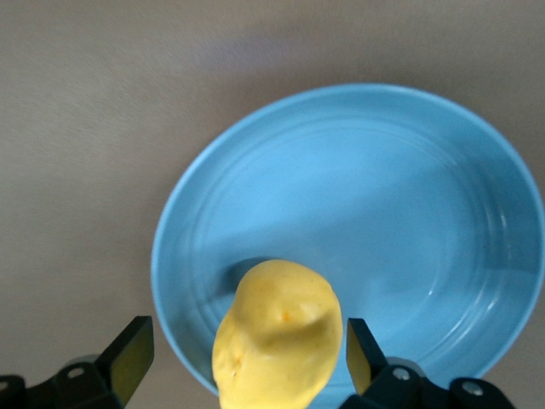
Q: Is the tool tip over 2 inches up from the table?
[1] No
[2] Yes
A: 1
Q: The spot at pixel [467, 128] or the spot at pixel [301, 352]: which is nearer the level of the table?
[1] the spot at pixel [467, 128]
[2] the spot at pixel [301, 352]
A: 1
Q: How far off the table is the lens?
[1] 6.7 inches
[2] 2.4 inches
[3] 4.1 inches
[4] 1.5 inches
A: 1
